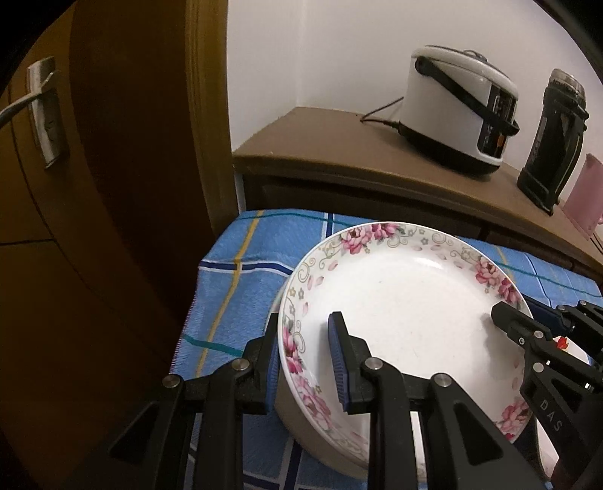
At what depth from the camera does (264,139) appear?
11.78 inches

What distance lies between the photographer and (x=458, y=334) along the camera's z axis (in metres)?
0.130

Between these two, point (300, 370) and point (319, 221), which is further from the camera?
point (319, 221)

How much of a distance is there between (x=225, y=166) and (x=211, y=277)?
4.92 inches

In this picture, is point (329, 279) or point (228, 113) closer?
point (329, 279)

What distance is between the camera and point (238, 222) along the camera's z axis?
256 millimetres

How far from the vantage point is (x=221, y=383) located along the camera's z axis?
0.066 meters

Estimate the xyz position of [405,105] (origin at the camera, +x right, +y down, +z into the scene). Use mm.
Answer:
(172, -260, 301)

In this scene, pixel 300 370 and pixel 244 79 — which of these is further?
pixel 244 79

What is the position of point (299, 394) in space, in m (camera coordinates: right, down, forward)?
(-0.002, 0.054, 0.082)

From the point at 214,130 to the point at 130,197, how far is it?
149 mm

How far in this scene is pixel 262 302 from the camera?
6.66 inches

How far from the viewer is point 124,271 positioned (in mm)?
321

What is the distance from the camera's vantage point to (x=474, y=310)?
13.9 centimetres

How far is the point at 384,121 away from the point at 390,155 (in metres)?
0.196

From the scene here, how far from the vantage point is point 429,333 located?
13.2 centimetres

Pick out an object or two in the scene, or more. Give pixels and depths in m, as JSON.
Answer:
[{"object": "plain white dish", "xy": [302, 437], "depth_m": 0.098}, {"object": "blue checked cloth", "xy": [241, 271], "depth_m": 0.200}]

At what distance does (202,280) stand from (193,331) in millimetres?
51
